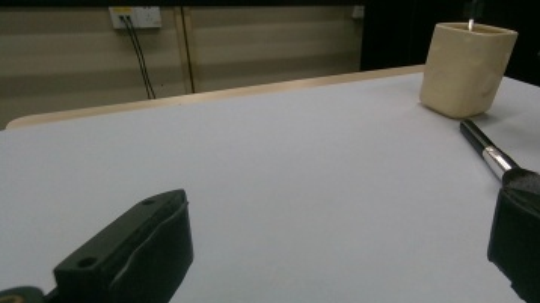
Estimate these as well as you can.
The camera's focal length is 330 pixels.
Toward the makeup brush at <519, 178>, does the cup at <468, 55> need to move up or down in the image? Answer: Down
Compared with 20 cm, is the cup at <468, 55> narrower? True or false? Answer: True
